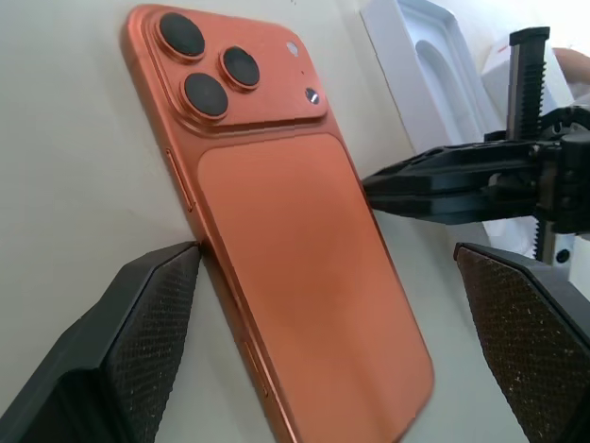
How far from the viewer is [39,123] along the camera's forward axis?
8.8cm

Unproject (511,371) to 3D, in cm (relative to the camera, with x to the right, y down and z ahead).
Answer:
(4.4, 3.0, 7.4)

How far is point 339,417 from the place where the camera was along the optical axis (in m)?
0.106

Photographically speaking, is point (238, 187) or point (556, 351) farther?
point (238, 187)

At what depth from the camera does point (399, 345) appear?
0.136 metres

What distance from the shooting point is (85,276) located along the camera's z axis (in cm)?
8.5

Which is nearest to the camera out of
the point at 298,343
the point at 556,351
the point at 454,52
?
the point at 556,351

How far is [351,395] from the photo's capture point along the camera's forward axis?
0.365 ft

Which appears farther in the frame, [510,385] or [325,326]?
[325,326]

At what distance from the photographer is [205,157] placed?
0.333 feet

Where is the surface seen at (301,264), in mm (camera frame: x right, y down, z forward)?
(2, 13, 113)

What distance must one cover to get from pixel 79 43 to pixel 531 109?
170mm

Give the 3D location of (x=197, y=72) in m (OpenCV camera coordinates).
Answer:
(-0.028, -0.043, 0.106)

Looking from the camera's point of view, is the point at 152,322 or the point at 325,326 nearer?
the point at 152,322

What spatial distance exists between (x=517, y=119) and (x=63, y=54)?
17.0 cm

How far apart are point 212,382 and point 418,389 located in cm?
8.1

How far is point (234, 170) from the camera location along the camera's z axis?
4.20 inches

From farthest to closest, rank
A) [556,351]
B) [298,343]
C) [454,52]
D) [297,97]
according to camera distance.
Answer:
[454,52] → [297,97] → [298,343] → [556,351]

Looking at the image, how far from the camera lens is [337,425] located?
104 mm

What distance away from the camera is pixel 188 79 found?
0.335 ft

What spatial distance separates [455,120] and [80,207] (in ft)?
0.790

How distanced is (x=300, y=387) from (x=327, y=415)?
1.2 cm

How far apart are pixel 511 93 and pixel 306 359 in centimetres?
14.4
